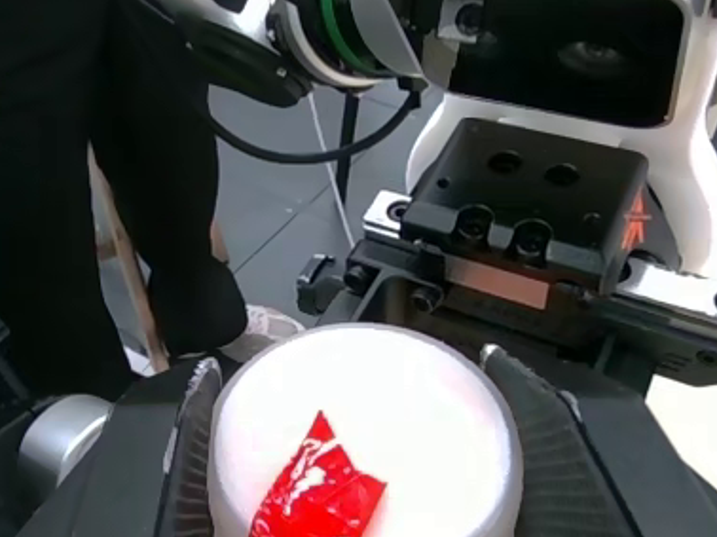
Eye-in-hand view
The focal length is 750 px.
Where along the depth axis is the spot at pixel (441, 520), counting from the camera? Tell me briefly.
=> 7.6 centimeters.
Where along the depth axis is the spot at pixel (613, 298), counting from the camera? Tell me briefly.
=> 12.8 centimeters.
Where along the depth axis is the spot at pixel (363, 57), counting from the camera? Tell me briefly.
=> 28.7 centimeters.
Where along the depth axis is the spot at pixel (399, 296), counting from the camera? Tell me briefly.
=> 13.9 centimeters.
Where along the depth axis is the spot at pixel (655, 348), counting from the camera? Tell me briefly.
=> 12.8 centimeters.
